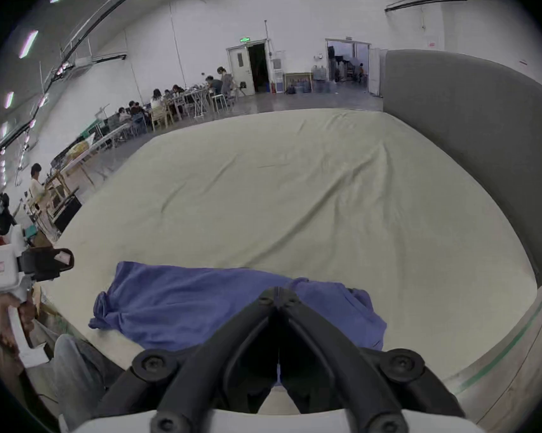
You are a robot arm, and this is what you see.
Distance of pixel (262, 62) from the lens?
About 5.149 meters.
what is distance of pixel (175, 202) to the camera
About 0.495 meters.
Give me the depth of pixel (437, 216).
About 0.316 meters.
How much more depth does pixel (376, 182) have than pixel (429, 285)?
About 0.217 meters.
Give me the range from the camera to pixel (398, 338).
About 0.181 meters.
